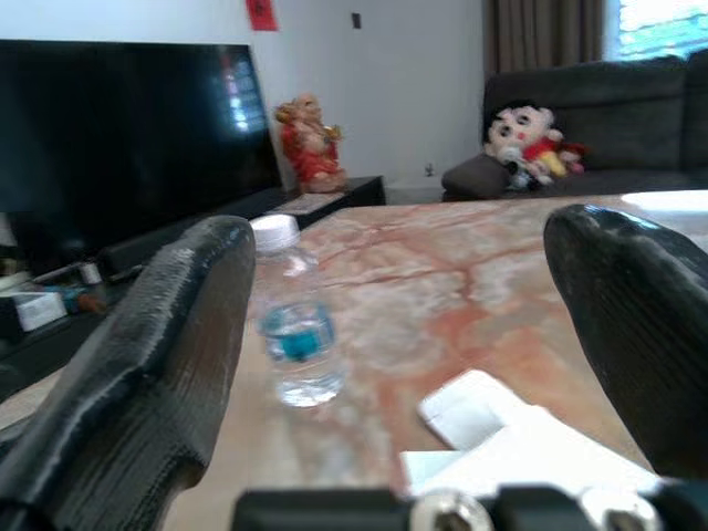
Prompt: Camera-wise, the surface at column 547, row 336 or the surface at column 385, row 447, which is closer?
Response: the surface at column 385, row 447

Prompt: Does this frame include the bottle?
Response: yes

